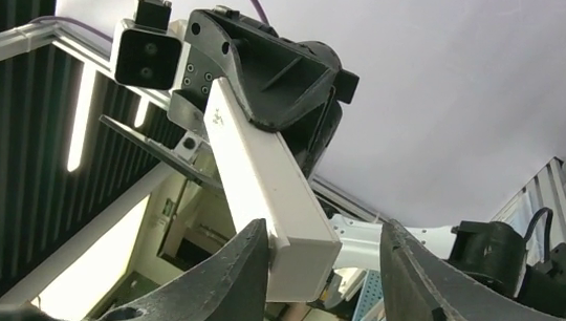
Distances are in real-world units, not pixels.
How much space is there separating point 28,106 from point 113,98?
773 mm

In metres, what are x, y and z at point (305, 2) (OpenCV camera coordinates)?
(0.038, -0.254, 0.737)

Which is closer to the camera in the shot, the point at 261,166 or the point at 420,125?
the point at 261,166

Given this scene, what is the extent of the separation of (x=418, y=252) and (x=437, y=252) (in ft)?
1.399

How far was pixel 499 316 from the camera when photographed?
0.067 m

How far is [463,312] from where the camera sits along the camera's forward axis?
70mm

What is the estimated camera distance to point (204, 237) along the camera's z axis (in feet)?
14.828

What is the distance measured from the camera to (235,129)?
21.4 centimetres

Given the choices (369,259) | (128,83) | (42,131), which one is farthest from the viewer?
(42,131)

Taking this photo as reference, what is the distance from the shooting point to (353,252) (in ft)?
1.881

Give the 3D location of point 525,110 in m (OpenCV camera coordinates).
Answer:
(0.389, -0.080, 0.690)

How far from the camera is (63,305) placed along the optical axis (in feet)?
13.978

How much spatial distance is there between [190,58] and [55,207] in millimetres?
4051

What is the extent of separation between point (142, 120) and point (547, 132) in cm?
390.7

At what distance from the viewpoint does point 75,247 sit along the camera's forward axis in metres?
4.232

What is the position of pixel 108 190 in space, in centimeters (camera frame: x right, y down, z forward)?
(-163.4, 28.8, 446.7)

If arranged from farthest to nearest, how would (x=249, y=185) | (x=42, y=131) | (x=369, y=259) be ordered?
(x=42, y=131) → (x=369, y=259) → (x=249, y=185)

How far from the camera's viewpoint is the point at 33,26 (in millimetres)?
899

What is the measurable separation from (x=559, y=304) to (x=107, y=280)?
459.6 cm

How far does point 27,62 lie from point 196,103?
3.099m

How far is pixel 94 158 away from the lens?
4.033m

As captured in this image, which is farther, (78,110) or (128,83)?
(78,110)

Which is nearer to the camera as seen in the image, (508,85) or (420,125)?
(508,85)
